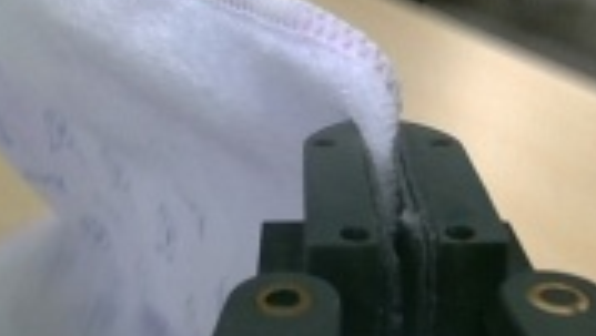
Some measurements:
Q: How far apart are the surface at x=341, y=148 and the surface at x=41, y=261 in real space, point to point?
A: 34.5 centimetres
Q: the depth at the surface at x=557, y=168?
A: 47.5 centimetres
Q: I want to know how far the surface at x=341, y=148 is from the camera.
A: 10.1 centimetres
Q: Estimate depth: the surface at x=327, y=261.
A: 7.8 centimetres
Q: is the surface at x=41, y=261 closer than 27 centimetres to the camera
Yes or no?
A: no
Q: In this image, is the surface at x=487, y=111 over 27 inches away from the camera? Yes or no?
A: no
